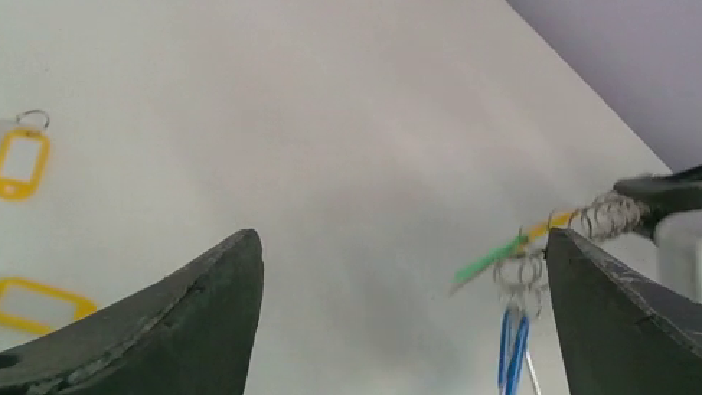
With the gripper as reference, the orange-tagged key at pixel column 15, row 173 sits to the left.
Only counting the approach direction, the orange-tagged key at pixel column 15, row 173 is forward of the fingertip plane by 121 mm.
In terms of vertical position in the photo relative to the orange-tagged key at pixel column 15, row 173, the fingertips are further down.
